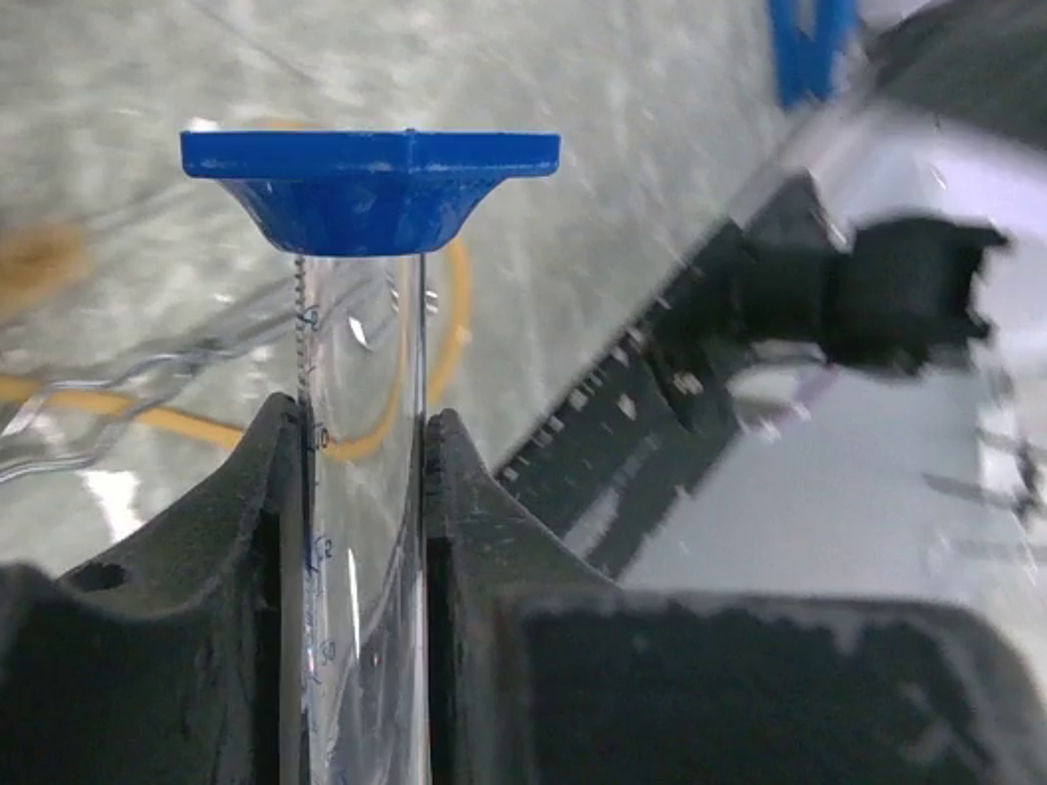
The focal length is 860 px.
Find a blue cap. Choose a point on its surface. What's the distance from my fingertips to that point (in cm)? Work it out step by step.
Where the fingertips would meet: pixel (377, 415), depth ≈ 14.9 cm
Blue cap: pixel (348, 191), depth ≈ 10.9 cm
Forward = object depth - fingertip depth = 10.9 - 14.9 = -4.0 cm
Right of the fingertips ≈ -0.2 cm
Down from the fingertips ≈ -3.3 cm
Total distance = √(forward² + right² + down²) = √((-4.0)² + (-0.2)² + (-3.3)²) = 5.2 cm
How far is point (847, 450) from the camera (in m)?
0.662
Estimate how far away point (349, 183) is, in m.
0.108
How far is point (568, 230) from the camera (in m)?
0.466
